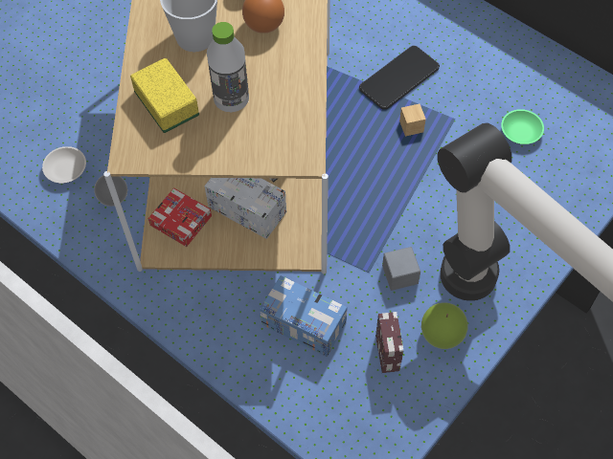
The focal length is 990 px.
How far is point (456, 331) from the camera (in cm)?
158.1
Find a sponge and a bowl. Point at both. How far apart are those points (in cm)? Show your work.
Sponge: pixel (165, 95), depth: about 146.4 cm
Bowl: pixel (64, 164), depth: about 181.5 cm
Difference across the image: about 24.8 cm
Depth difference = 181.5 - 146.4 = 35.1 cm
Total distance = sqrt(difference across the image^2 + depth difference^2) = sqrt(24.8^2 + 35.1^2) = 43.0 cm
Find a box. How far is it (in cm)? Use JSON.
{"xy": [389, 342], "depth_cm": 154.2}
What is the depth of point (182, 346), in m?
1.639
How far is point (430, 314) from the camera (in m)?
1.597
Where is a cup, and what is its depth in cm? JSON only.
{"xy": [192, 28], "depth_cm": 149.4}
